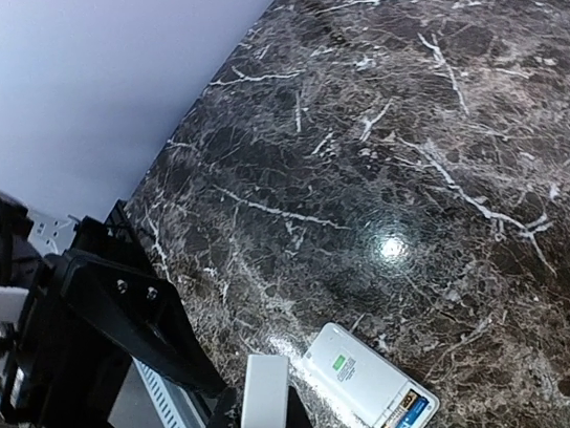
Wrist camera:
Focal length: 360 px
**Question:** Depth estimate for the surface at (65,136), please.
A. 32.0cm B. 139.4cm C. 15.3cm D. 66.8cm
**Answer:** D. 66.8cm

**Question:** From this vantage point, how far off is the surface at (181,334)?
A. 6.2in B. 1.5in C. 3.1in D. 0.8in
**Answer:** A. 6.2in

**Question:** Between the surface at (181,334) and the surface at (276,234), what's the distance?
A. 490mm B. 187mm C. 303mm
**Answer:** C. 303mm

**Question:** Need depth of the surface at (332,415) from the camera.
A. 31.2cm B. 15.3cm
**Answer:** A. 31.2cm

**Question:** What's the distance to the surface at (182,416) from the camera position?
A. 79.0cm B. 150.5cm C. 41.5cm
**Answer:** C. 41.5cm

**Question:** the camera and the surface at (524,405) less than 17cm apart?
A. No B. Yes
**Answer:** A. No

